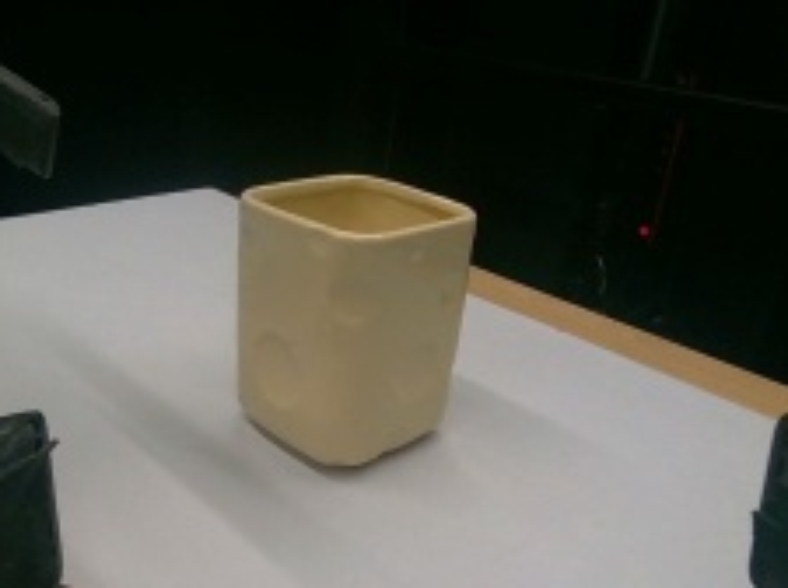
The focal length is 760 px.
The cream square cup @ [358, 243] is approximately 3.8 in in width.
